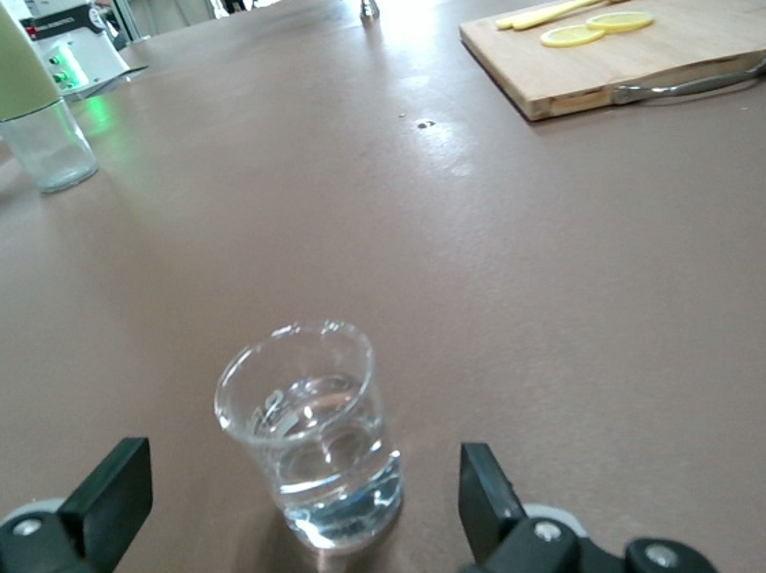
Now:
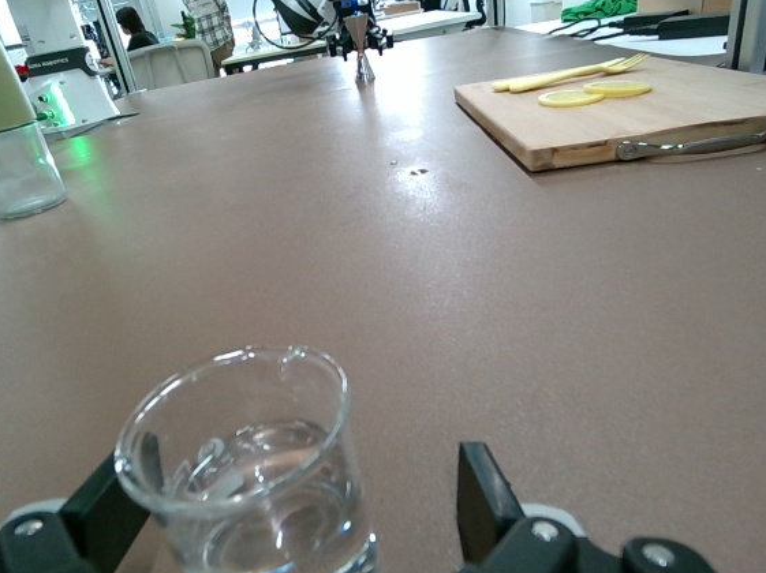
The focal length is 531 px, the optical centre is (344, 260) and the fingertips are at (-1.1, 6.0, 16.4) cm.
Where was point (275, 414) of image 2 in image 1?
[319, 369]
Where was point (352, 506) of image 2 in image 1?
[381, 432]
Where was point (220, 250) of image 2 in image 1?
[250, 216]
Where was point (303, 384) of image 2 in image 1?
[339, 347]
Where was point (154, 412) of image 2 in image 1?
[235, 376]
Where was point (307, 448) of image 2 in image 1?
[345, 391]
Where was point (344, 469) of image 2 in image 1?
[374, 407]
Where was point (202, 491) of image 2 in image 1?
[271, 427]
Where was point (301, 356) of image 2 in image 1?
[335, 329]
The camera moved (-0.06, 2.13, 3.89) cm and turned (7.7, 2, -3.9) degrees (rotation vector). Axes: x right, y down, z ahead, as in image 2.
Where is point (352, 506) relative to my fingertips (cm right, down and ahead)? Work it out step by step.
In image 1: (381, 432)
Lens distortion: small, but there's too little parallax to triangulate reliably
Depth ≈ 14.4 cm
Right of the camera = (x - centre x) * depth / focal length = (352 - 344) * 14.4 / 531 = 0.2 cm
Down from the camera = (y - centre y) * depth / focal length = (506 - 260) * 14.4 / 531 = 6.7 cm
From the fingertips = (right, down, depth) - fingertips = (0.2, 6.7, 14.4) - (-1.1, 6.0, 16.4) = (1.3, 0.7, -2.0) cm
Between the fingers? yes
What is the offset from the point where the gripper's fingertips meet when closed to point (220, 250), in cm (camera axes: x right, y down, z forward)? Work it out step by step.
In image 1: (250, 216)
Lens distortion: small
Without the rotation = (250, 216) rotated by (-7.7, -2, 3.9) degrees = (232, 280)
Shift in y = 280 - 250 = 30 px
Pixels from centre = 280 - 260 = 20 px
Depth = (focal length * move down - pixels from centre * move ahead) / shift = (531 * 2.13 - 20 * 3.89) / 30 = (1131.03 - 77.8) / 30 = 1053.23 / 30 = 35.1 cm
Right of the camera = (x - centre x) * depth / focal length = (220 - 344) * 35.1 / 531 = -8.2 cm
Down from the camera = (y - centre y) * depth / focal length = (250 - 260) * 35.1 / 531 = -0.7 cm
From the fingertips = (right, down, depth) - fingertips = (-8.2, -0.7, 35.1) - (-1.1, 6.0, 16.4) = (-7.1, -6.7, 18.7) cm
Between the fingers? no
